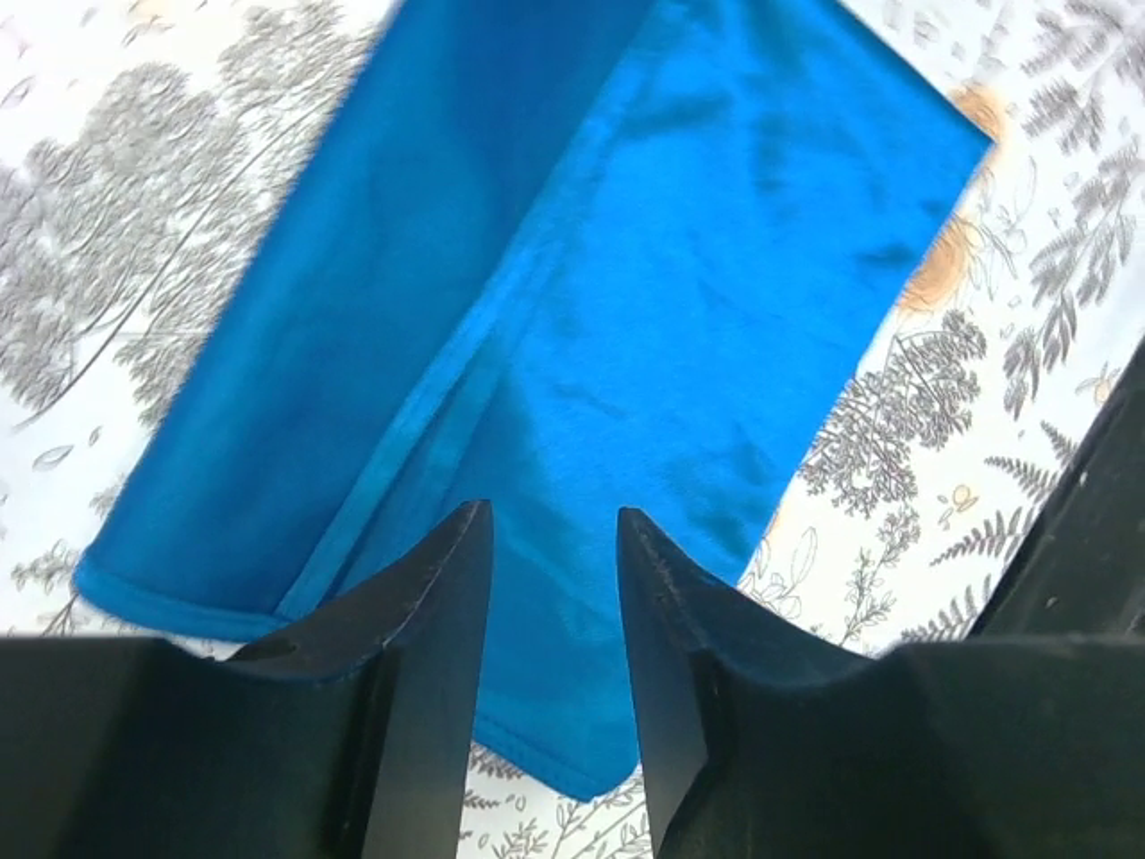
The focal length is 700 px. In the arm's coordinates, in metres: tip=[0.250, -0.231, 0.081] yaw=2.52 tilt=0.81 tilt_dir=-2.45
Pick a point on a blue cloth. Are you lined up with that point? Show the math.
Blue cloth: pixel (585, 258)
Where the gripper would land if lowered vertically: (499, 474)
Offset right in the picture ~ 0.025 m
Offset up in the picture ~ 0.063 m
Picture right, in the arm's axes = (cos(yaw), sin(yaw)) = (cos(2.52), sin(2.52)) = (-0.813, 0.582)
Picture up, in the arm's axes = (-sin(yaw), cos(yaw)) = (-0.582, -0.813)
Move = offset right * picture right + offset up * picture up = 0.025 * (-0.813, 0.582) + 0.063 * (-0.582, -0.813) = (-0.057, -0.037) m
Target = tip + move = (0.250, -0.231) + (-0.057, -0.037) = (0.193, -0.268) m
Length of the move = sqrt((-0.057)**2 + (-0.037)**2) = 0.068 m
Lined up (within 0.02 m)? 0.068 >= 0.02, so no
